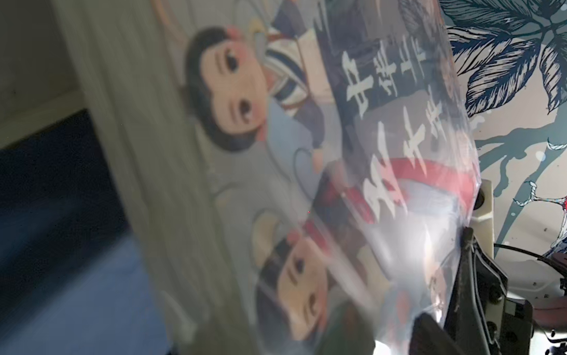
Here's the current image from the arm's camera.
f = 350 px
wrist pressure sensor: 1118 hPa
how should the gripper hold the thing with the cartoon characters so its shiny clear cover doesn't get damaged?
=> gently, without dragging or tearing it
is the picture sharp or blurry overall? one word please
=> blurry
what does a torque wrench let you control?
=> how tightly a bolt is turned
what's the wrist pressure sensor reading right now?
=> 1118 hPa
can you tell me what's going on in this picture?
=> a close-up, tilted view shows something printed with cartoon characters and white chinese writing under a shiny clear cover, with part of a black gripper and a leafy pattern on the right.
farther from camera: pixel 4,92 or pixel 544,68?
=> Pixel 544,68.
